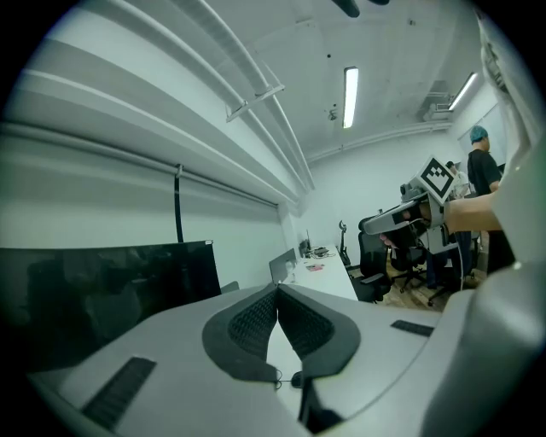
<question>Straight-line distance, point (221, 234) to point (328, 231), in m? No need to be exact. Tell me briefly.</question>
<answer>2.4 meters</answer>
<question>Let me know how far beyond point (256, 183) point (328, 231) sits along the viewing direction. Give it in m. No need to be exact. Tell me briefly.</question>
<answer>Something like 1.4 meters.</answer>
<question>how far point (161, 204) from point (296, 225)
Give it in m. No need to be exact. Tell me briefly.</question>
<answer>It comes to 2.2 meters.</answer>
